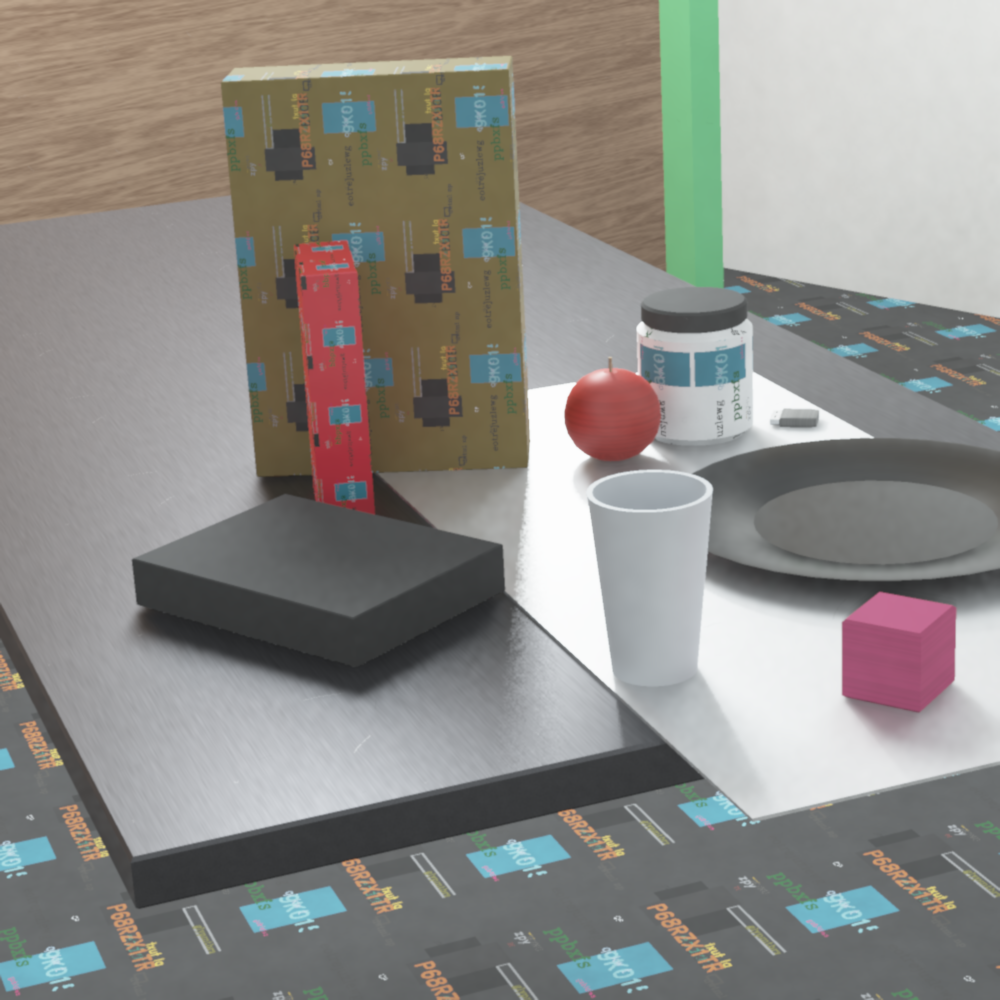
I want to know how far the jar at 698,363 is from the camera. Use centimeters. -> ~158 centimeters.
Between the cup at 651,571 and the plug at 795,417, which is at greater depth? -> The plug.
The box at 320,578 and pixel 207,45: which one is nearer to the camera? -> The box at 320,578.
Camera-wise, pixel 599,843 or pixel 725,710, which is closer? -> Pixel 725,710.
